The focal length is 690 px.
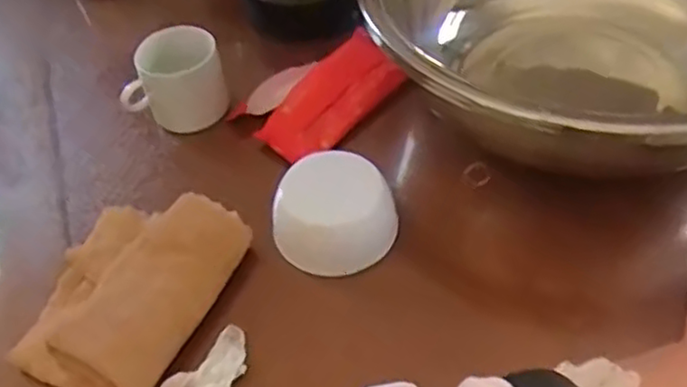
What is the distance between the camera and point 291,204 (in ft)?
1.677

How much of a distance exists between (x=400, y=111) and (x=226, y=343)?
313 mm

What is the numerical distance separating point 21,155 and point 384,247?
342mm

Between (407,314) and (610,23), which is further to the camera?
(610,23)

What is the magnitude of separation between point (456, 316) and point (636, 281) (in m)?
0.142

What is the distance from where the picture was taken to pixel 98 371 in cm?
42.6

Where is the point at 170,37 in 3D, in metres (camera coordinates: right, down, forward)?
(-0.151, -0.135, 0.601)

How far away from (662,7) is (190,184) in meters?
0.436

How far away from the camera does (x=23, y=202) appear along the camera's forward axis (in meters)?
0.629

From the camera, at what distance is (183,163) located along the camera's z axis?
0.618 m

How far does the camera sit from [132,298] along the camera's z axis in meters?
0.442

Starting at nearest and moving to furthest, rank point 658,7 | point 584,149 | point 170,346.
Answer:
point 170,346, point 584,149, point 658,7

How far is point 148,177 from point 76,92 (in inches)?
6.36

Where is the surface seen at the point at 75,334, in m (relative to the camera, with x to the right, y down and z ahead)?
(-0.169, 0.089, 0.435)

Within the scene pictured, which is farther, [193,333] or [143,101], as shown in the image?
[143,101]

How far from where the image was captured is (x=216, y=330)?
1.541 ft

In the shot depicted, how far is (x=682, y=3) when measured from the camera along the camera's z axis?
59.3cm

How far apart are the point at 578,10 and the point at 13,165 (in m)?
0.527

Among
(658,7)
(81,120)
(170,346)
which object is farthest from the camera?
(81,120)

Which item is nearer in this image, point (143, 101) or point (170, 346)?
point (170, 346)

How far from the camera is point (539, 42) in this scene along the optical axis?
0.651 meters

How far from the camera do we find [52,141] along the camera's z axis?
64.1cm

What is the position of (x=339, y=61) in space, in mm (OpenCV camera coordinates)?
(-4, -121, 633)
